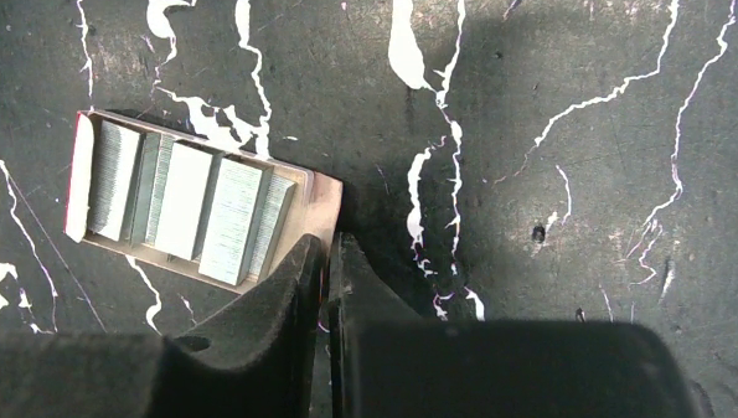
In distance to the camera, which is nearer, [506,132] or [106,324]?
[506,132]

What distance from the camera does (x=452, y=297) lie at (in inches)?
6.00

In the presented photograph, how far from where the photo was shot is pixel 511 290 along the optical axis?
0.488 ft

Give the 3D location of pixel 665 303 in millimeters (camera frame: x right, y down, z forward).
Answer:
(77, 24, 142)

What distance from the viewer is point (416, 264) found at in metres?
0.152

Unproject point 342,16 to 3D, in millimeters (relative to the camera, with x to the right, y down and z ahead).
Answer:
(-7, -50, 137)

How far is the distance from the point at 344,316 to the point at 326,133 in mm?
70

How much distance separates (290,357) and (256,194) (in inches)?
2.41

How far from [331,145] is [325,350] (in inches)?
2.52

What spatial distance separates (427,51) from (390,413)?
11.6 centimetres

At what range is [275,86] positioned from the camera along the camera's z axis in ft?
0.476

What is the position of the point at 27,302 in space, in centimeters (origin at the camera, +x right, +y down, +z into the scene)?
(-11.6, 3.2, 18.0)

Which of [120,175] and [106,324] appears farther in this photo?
[106,324]

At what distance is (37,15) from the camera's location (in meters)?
0.152

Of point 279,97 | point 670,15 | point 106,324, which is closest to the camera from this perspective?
point 670,15

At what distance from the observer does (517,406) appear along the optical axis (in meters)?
0.032

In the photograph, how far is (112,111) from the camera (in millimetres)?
155

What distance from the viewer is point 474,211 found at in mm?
145

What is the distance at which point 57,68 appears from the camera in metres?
0.155

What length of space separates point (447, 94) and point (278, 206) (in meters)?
0.054

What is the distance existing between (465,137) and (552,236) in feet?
0.114

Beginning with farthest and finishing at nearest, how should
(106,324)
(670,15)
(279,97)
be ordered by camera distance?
(106,324)
(279,97)
(670,15)
